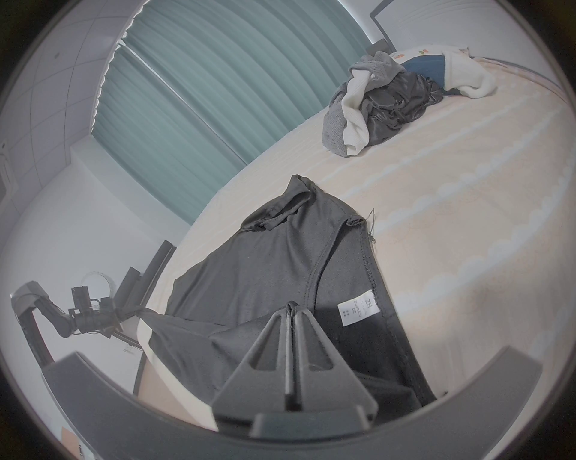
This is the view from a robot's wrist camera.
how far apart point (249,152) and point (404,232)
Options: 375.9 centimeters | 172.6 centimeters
172.6 centimeters
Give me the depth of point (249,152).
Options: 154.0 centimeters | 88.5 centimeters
154.0 centimeters
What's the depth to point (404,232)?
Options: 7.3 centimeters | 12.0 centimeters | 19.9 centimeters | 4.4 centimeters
12.0 centimeters
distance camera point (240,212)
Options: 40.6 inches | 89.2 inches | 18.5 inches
18.5 inches
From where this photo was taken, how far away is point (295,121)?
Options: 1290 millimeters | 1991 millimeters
1290 millimeters
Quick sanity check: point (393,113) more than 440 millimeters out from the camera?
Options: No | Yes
No
